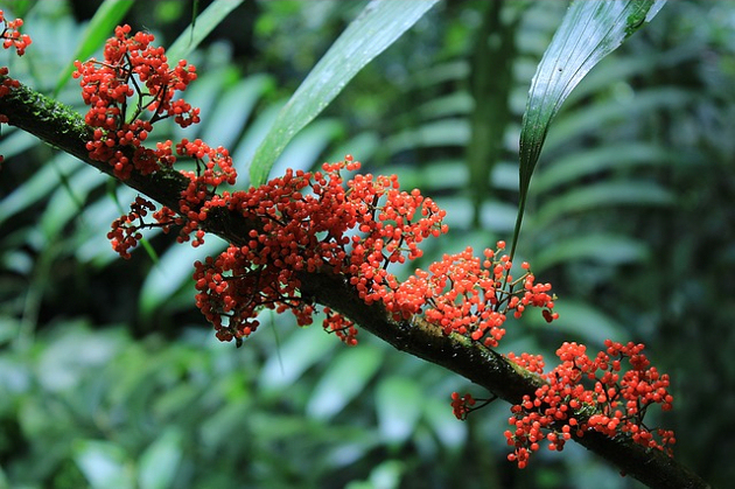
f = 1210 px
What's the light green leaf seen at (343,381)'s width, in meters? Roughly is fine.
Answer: About 0.05 m
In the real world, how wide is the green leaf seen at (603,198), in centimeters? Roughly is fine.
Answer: About 4 cm
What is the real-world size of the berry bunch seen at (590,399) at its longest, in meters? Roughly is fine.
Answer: About 0.10 m
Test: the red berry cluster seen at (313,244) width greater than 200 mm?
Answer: Nope
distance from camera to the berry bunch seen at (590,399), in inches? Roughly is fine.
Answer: About 30 in
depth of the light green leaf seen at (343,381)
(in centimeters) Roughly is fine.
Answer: About 158 cm
